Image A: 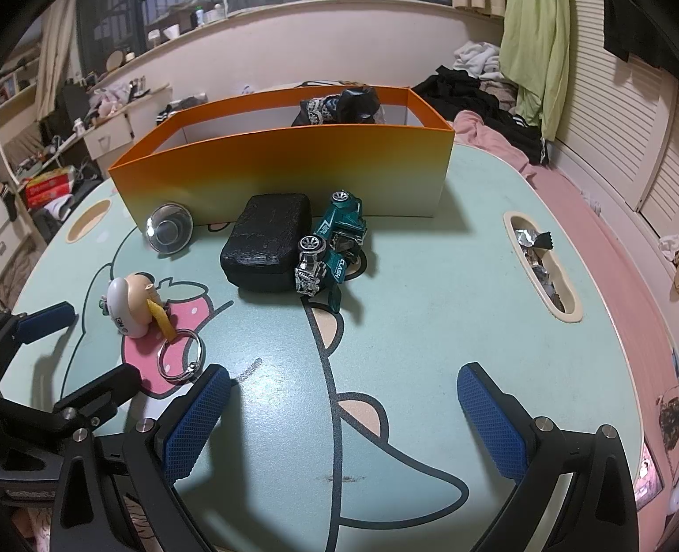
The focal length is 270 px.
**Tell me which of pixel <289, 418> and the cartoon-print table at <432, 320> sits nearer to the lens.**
It's pixel <289, 418>.

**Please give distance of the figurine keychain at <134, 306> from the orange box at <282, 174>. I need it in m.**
Straight line: 0.113 m.

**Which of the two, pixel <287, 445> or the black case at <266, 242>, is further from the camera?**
The black case at <266, 242>, I'd say.

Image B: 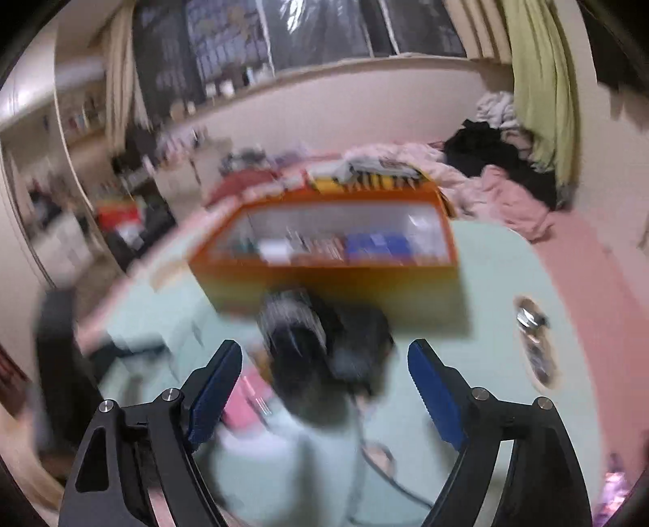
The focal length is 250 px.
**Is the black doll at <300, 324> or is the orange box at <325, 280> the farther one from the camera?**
The orange box, I'd say.

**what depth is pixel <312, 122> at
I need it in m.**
1.288 m from the camera.

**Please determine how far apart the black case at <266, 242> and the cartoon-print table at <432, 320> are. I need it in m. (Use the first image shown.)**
They're about 0.090 m apart.

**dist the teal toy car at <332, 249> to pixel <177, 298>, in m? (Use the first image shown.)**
I'd say 0.098 m.

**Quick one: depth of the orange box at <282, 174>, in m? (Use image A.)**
Maybe 0.153 m.

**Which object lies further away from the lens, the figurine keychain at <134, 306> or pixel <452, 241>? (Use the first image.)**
The more distant is pixel <452, 241>.

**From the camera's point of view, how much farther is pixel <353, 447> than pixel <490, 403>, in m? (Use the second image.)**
Estimated 0.071 m.

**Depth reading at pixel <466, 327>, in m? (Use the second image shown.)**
Looks like 0.181 m.

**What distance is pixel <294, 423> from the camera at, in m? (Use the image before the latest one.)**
It's 0.098 m away.

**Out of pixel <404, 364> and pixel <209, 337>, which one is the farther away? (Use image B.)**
The more distant is pixel <209, 337>.

